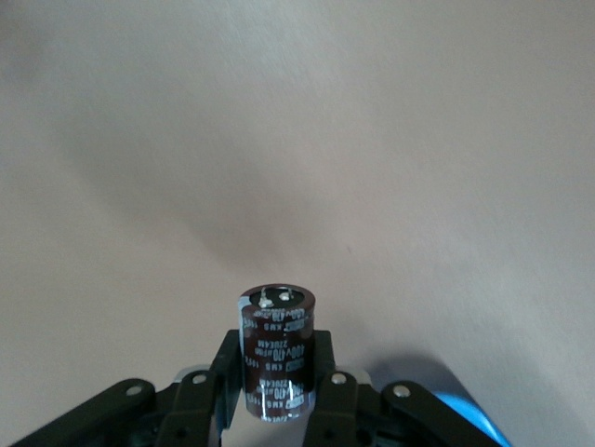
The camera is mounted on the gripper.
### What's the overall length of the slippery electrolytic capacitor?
about 5.2cm

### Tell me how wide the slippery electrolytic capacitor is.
about 2.7cm

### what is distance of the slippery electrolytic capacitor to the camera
about 12.9cm

